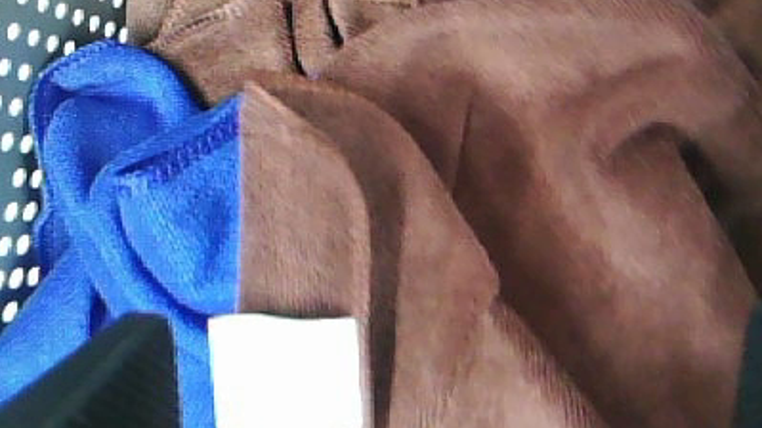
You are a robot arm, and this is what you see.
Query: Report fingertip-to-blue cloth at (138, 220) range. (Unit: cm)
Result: 15.5 cm
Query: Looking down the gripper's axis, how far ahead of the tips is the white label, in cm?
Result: 7.4 cm
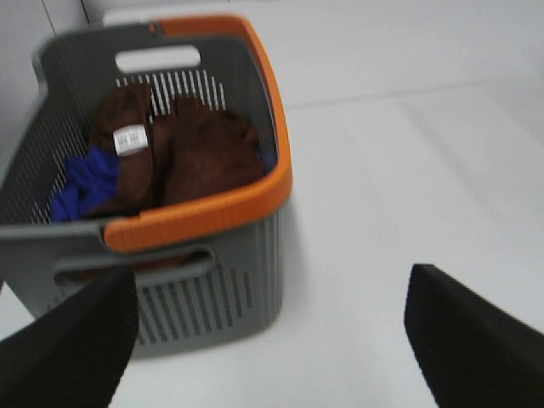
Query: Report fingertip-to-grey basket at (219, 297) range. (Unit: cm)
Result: 26.2 cm
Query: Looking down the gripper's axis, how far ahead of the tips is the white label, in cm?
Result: 34.7 cm
